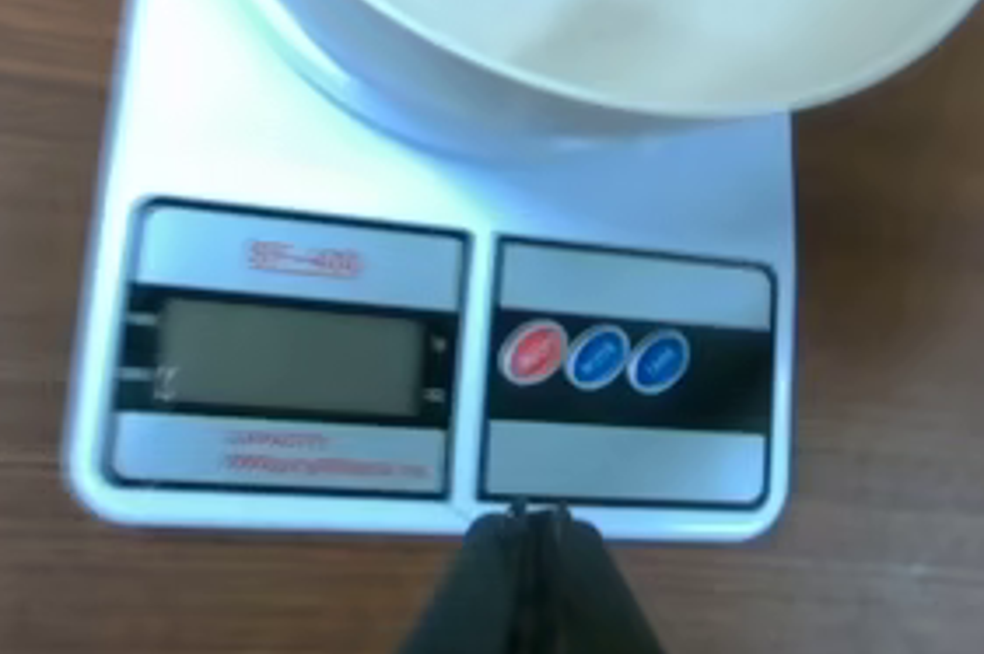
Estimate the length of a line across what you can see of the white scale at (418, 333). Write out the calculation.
Physical span ≈ 15.2 cm
Opposite edges: (104, 169), (794, 238)
Span in pixels = √((794 - 104)² + (238 - 169)²) = 693 px
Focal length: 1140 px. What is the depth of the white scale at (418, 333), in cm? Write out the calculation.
Depth = focal length × physical span / span in pixels = 1140 × 15.2 / 693 = 25.0 cm
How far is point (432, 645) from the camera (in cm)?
7.1
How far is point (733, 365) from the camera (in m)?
0.258
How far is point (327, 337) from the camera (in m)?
0.230
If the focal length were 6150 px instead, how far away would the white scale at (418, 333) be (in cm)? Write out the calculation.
Depth = focal length × physical span / span in pixels = 6150 × 15.2 / 693 = 134.9 cm
